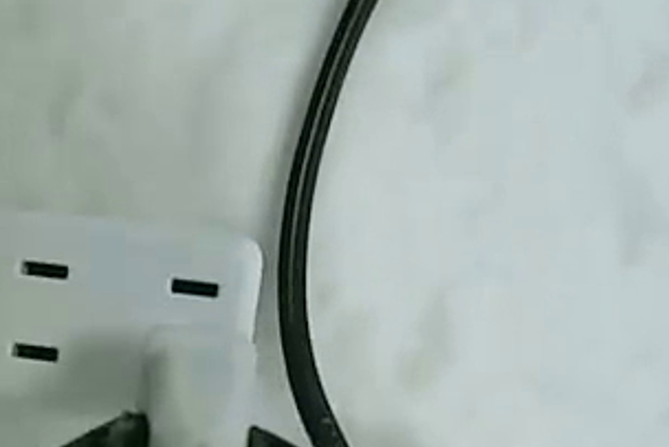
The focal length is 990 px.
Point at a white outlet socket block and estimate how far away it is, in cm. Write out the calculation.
Pixel: (29, 304)
Opposite edges: (61, 400), (80, 218)
Size in the image = √((80 − 61)² + (400 − 218)²) = 183 px
Real size ≈ 2.9 cm
Depth = focal length × real size ÷ size in the image = 990 × 2.9 ÷ 183 = 15.7 cm
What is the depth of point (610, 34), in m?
0.152
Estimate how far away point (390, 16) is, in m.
0.153
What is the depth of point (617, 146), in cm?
15.3
